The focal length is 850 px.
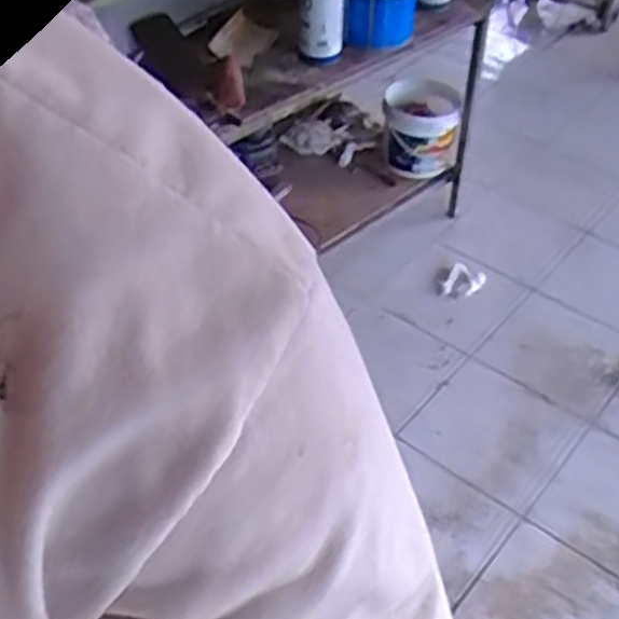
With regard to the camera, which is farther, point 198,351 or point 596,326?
point 596,326

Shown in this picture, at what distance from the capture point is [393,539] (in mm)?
239

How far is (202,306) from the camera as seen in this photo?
188mm

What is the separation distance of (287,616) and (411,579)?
0.153ft

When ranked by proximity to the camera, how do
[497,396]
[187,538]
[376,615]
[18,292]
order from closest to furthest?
[18,292], [187,538], [376,615], [497,396]

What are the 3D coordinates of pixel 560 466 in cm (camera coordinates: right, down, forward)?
(50.2, 31.4, 170.6)

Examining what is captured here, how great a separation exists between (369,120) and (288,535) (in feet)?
7.196

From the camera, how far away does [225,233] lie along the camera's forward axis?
195mm

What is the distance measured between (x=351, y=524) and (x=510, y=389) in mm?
1680

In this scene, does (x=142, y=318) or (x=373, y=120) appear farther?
(x=373, y=120)

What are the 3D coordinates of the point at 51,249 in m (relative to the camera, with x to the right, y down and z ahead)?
(-0.053, -0.012, 0.172)

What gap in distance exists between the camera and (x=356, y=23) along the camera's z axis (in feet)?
5.422

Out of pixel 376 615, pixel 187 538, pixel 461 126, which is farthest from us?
pixel 461 126

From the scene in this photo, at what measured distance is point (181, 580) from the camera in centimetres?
19.9

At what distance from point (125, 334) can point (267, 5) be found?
1.681 m

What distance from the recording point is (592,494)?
5.444 feet

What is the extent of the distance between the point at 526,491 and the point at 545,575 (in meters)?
0.173

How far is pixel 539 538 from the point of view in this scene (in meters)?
1.583

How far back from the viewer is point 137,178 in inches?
7.30

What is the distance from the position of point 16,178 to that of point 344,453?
102 millimetres

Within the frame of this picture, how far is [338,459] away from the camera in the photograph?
0.696 ft

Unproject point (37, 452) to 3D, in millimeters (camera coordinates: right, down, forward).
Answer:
(-55, 29, 172)

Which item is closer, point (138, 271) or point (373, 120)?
point (138, 271)
